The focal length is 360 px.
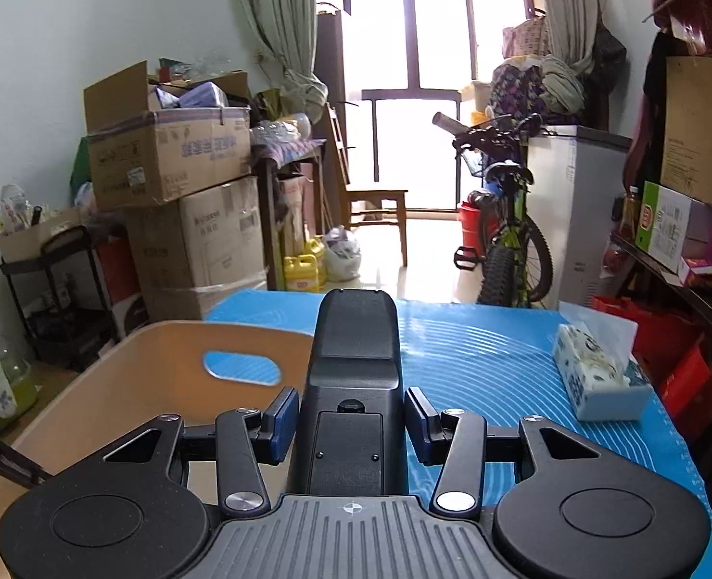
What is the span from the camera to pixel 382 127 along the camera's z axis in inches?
113.62

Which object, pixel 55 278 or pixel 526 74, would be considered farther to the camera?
pixel 526 74

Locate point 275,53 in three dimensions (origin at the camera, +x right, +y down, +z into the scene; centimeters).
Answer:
(-42.3, -128.7, 160.9)

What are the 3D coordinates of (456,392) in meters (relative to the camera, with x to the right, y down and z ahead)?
(0.114, 0.116, 0.386)

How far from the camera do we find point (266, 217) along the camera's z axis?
4.169ft

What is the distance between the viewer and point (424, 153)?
9.696 feet

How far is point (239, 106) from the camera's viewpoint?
3.431 feet

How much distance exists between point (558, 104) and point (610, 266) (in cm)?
91.9

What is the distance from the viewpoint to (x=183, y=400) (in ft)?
1.090

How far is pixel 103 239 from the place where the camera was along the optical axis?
0.891 metres

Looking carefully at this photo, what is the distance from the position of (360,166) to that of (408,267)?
1375 mm

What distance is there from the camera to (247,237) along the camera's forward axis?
45.36 inches

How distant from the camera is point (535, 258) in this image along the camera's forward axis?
1.372 meters

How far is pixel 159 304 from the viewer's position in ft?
3.235

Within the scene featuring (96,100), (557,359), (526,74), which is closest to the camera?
(557,359)

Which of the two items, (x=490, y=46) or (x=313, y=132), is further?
(x=490, y=46)

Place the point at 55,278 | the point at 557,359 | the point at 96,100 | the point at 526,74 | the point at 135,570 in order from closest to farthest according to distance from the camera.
the point at 135,570 → the point at 557,359 → the point at 96,100 → the point at 55,278 → the point at 526,74

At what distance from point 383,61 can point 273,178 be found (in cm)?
204.0

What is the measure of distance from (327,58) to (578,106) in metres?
1.511

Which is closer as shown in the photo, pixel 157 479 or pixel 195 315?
pixel 157 479

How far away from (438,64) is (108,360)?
3163 millimetres

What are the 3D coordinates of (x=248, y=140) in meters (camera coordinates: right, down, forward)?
(-0.359, -0.509, 1.112)

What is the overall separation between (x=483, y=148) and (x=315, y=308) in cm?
102.2
